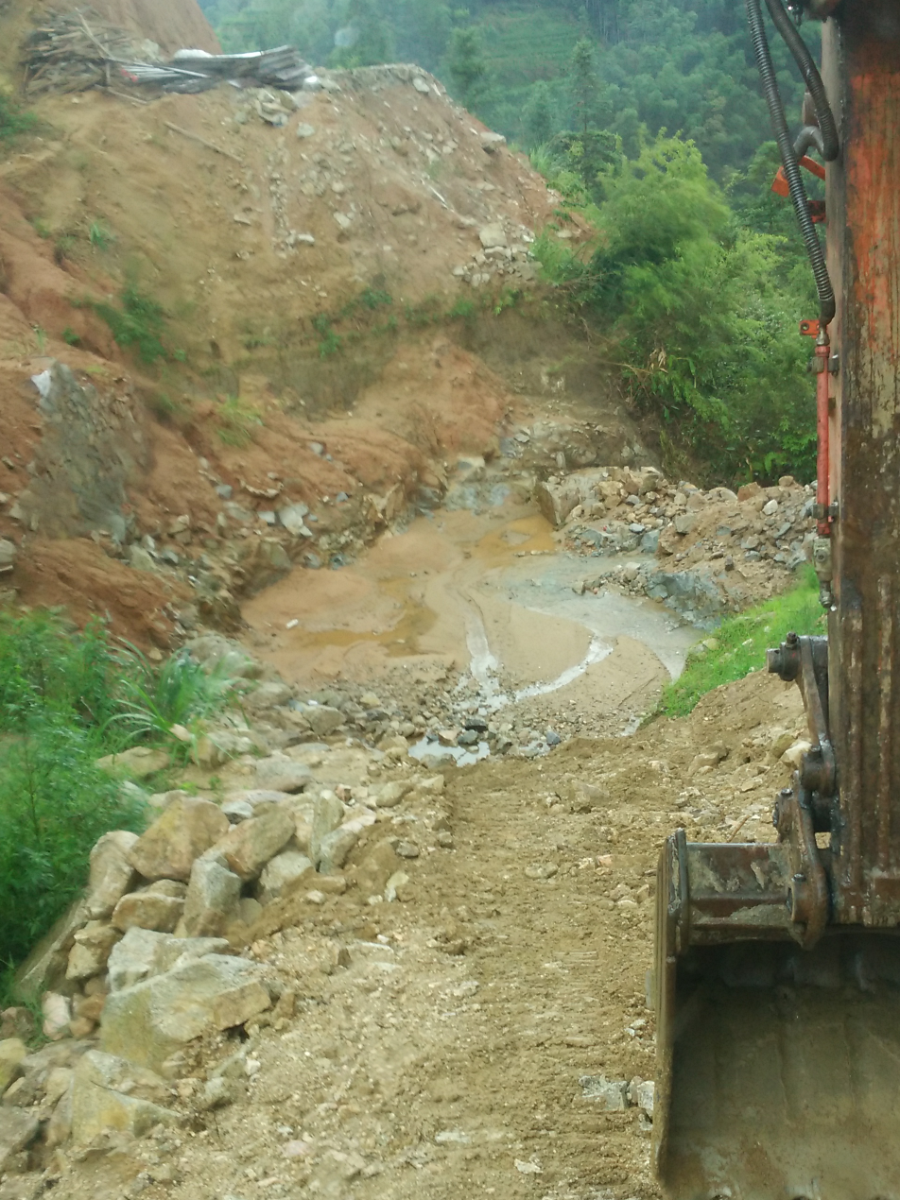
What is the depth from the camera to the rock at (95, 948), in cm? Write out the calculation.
Edge pixels: (101, 921), (80, 984)
Physical size across the line of sight: about 24.0 cm
Size in the image = sqrt((101 - 80)^2 + (984 - 921)^2) = 66 px
Focal length: about 1280 px
Depth = focal length * physical size / size in the image = 1280 * 24.0 / 66 = 465.5 cm
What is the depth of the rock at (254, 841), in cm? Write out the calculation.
Edge pixels: (288, 807), (228, 867)
Physical size across the line of sight: about 32.3 cm
Size in the image = sqrt((288 - 228)^2 + (867 - 807)^2) = 85 px
Depth = focal length * physical size / size in the image = 1280 * 32.3 / 85 = 486.4 cm
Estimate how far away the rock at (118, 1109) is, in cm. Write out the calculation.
Edge pixels: (97, 1050), (97, 1153)
Physical size across the line of sight: about 29.2 cm
Size in the image = 1153 - 1050 = 103 px
Depth = focal length * physical size / size in the image = 1280 * 29.2 / 103 = 362.9 cm
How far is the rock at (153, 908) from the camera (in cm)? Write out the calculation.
Edge pixels: (115, 907), (183, 907)
Physical size across the line of sight: about 25.0 cm
Size in the image = 183 - 115 = 68 px
Depth = focal length * physical size / size in the image = 1280 * 25.0 / 68 = 470.6 cm
